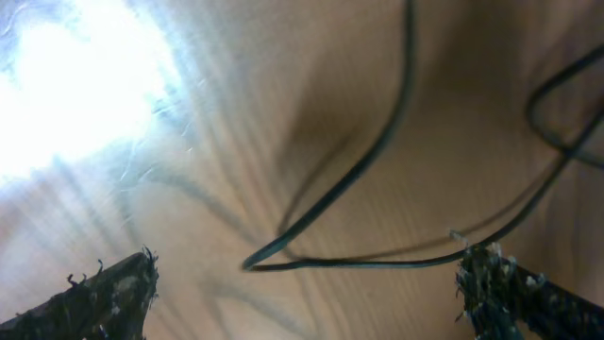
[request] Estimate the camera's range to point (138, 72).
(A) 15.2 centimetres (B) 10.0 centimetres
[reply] A
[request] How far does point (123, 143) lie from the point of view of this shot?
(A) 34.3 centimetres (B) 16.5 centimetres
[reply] B
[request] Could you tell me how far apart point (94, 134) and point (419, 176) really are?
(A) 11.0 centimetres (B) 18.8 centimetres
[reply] B
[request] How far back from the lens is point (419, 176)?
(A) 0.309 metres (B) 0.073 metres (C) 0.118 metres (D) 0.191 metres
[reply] D
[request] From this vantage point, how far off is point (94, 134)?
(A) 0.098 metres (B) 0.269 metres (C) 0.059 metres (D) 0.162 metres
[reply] D
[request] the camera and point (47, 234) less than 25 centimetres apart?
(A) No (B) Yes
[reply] B
